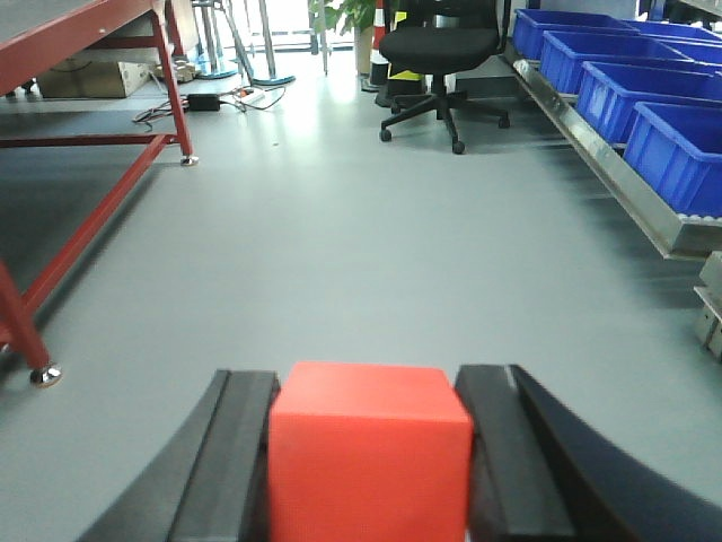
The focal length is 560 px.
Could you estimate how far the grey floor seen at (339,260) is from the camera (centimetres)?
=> The grey floor seen at (339,260) is at a depth of 187.6 cm.
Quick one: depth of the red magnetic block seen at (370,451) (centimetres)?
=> The estimated depth of the red magnetic block seen at (370,451) from the camera is 9.3 cm.
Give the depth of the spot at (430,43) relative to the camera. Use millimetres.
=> The spot at (430,43) lies at roughly 2462 mm from the camera.
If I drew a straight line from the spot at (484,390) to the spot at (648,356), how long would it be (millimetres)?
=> Taking depth into account, the spot at (484,390) and the spot at (648,356) are 1539 mm apart.
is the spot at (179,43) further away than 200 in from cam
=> No
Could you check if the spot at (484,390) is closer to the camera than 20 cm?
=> Yes
